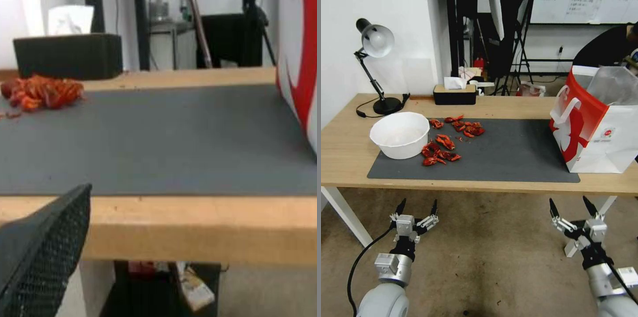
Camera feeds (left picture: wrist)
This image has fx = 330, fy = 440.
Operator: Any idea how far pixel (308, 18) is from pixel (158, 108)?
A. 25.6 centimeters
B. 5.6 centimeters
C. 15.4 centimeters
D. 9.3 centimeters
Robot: A
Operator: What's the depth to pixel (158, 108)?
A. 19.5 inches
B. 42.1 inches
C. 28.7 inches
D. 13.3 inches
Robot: A
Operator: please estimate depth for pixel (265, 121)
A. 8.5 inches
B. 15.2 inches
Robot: B
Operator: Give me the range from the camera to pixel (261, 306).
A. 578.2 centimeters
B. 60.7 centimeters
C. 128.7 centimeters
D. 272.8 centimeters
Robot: C
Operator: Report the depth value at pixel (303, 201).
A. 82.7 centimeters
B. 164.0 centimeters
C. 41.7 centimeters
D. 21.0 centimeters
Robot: D
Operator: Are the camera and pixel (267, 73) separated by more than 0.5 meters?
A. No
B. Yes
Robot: B
